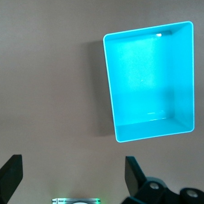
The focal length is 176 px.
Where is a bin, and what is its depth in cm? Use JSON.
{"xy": [144, 86], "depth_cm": 59.6}
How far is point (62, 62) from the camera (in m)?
0.582
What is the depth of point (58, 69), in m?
0.587
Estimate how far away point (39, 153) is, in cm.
65.7
